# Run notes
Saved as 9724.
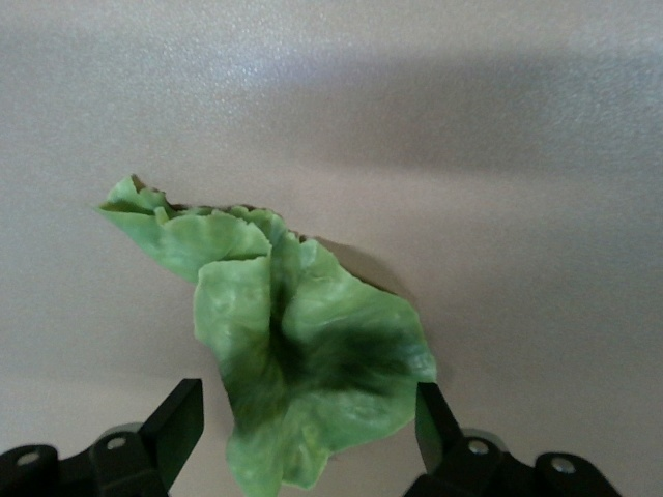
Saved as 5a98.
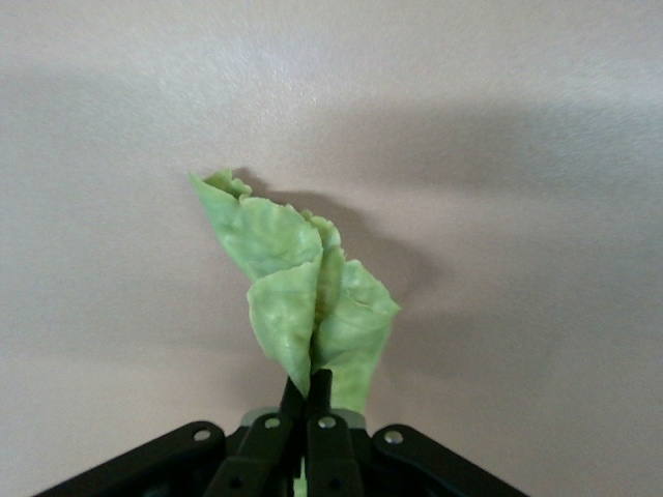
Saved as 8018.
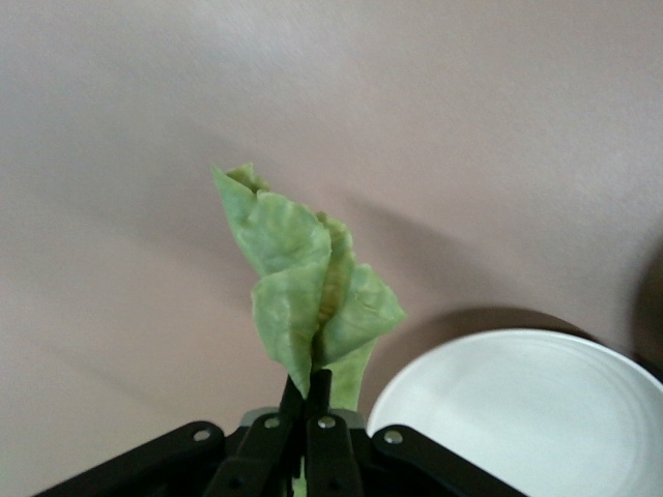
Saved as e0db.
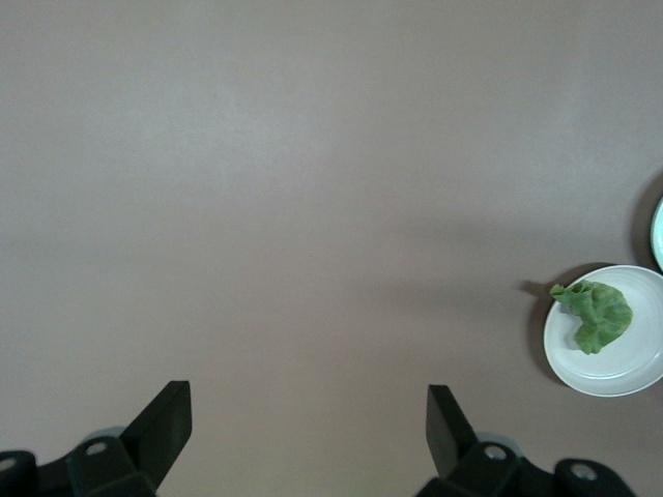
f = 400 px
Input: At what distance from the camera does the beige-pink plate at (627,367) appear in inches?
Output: About 23.1 in from the camera.
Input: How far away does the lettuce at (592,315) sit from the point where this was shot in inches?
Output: I'd say 21.5 in.
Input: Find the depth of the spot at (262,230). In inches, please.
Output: That's 22.9 in.
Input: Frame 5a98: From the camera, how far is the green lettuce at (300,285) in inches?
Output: 5.6 in.
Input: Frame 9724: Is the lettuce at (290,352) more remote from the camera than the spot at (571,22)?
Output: yes
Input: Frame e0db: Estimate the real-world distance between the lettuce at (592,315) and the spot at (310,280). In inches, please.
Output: Around 15.5 in.
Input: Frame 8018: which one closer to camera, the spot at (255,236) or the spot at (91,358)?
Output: The spot at (255,236) is nearer the lens.
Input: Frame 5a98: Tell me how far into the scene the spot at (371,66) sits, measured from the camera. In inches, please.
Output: 6.1 in or so.
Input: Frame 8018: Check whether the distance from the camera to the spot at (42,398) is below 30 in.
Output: yes
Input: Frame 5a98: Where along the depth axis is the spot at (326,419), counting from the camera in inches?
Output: It's roughly 4.6 in from the lens.
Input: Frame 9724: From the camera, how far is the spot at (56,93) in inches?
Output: Around 5.2 in.
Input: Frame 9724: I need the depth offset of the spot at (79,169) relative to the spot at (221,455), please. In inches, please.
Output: -1.9 in.
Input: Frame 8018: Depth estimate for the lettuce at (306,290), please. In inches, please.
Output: Somewhere near 5.6 in.
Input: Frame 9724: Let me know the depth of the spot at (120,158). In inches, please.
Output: Close to 5.4 in.
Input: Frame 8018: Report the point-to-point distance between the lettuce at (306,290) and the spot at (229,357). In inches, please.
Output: Looks like 7.8 in.
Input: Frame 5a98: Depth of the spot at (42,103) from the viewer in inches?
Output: Approximately 6.8 in.
